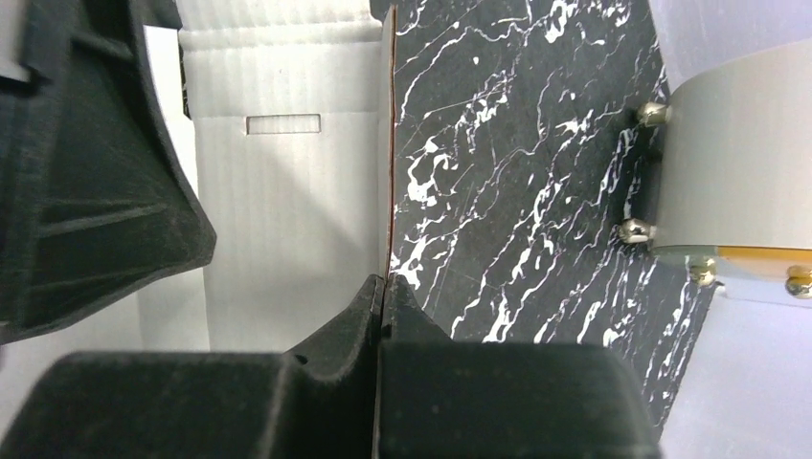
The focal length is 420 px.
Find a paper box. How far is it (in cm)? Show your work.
Pixel: (288, 191)
Endpoints: (198, 175), (376, 175)
Size in the image = 376 − 198 = 178 px
True size ≈ 6.8 cm
Depth = focal length × true size ÷ size in the image = 420 × 6.8 ÷ 178 = 16.0 cm
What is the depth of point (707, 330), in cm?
64.9
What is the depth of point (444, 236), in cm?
27.3
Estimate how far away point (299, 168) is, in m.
0.156
